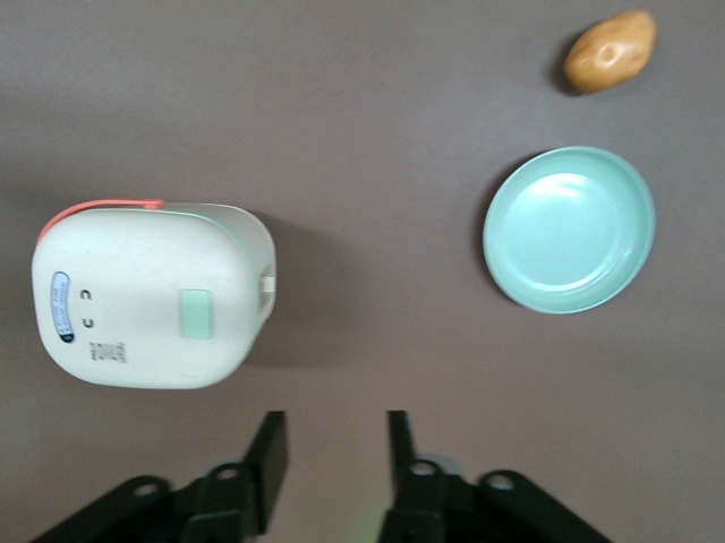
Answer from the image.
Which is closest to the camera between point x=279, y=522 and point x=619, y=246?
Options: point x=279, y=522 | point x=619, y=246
point x=619, y=246
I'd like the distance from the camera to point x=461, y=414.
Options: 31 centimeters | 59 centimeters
59 centimeters
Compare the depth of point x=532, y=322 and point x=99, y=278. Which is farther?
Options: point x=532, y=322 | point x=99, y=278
point x=532, y=322
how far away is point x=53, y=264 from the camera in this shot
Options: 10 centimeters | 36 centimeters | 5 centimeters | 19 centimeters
36 centimeters
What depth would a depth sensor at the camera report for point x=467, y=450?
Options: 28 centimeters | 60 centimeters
60 centimeters
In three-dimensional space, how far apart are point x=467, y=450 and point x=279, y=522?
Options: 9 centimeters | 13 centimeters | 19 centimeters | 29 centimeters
29 centimeters
